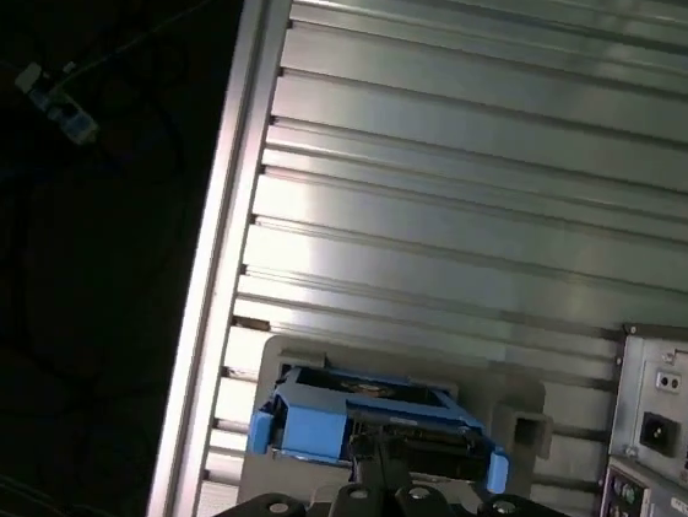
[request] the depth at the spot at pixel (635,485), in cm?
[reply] 31.8 cm
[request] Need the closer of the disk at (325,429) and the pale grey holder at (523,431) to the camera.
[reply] The disk
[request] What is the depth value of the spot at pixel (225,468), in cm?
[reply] 36.1 cm
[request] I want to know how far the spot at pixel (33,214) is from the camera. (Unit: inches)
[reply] 45.5 in
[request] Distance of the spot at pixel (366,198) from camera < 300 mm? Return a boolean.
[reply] False
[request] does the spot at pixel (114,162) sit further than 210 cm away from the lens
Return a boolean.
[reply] False
